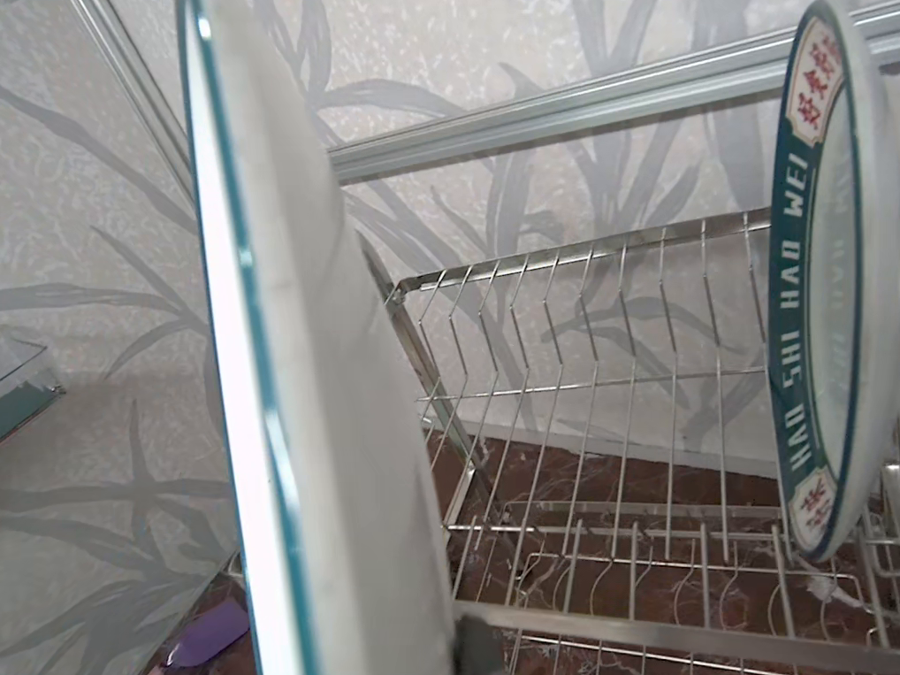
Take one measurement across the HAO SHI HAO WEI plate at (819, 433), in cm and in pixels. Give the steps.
True size: about 15.8 cm
Opposite edges: (838, 546), (849, 21)
Size in pixels = sqrt((849 - 838)^2 + (546 - 21)^2) = 525 px
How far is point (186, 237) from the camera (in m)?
0.866
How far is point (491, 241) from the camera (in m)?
0.669
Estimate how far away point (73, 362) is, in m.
0.753
